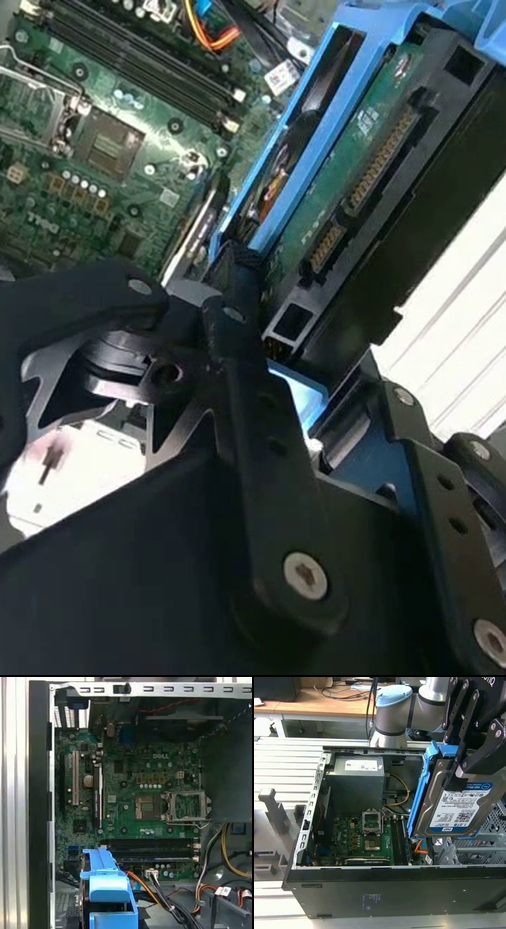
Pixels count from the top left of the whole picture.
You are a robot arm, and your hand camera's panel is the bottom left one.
(1) Checking: how far is the disk @ 111,921 from point 98,821? Roughly is fine.
Solution: Looks like 0.27 m.
(2) Which object lies further away from the lens, point 112,794 or the disk @ 111,921?
Solution: point 112,794
(3) What depth would a depth sensor at the camera report for point 20,880? Roughly is fine.
Solution: 0.44 m, roughly.
(4) Let me check the distance from point 20,880 to point 13,701. Roughly is fine.
Solution: Roughly 0.30 m in a straight line.
(5) Camera-to-point 123,884 range? Roughly is fine.
Solution: It's about 0.13 m away.
